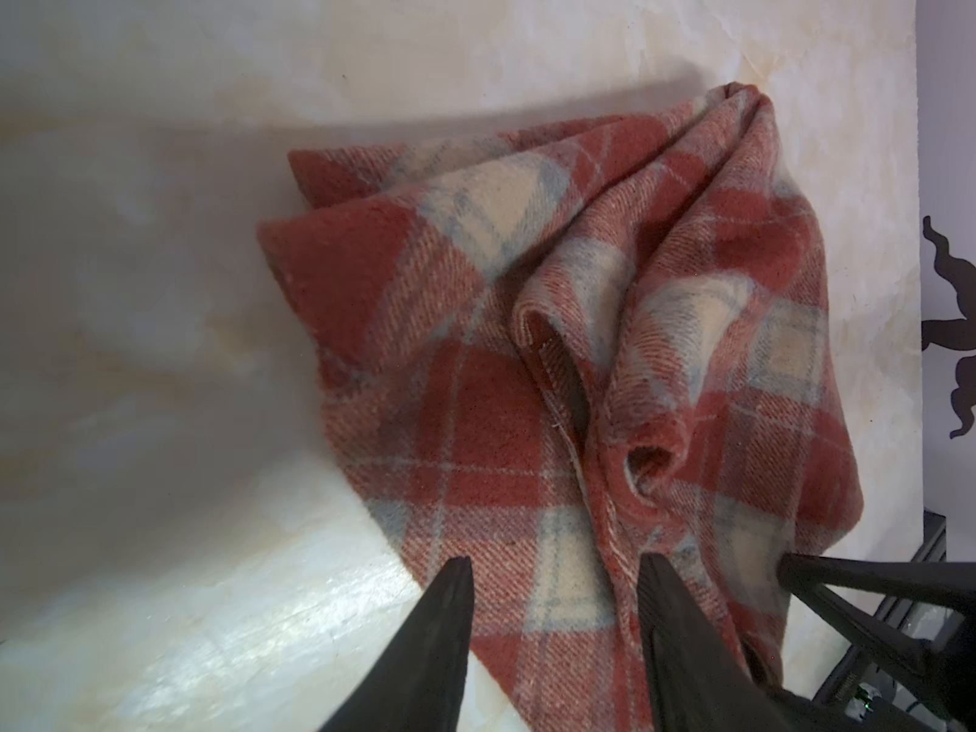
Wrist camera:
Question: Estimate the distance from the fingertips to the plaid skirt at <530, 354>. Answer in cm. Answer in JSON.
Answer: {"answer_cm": 7}

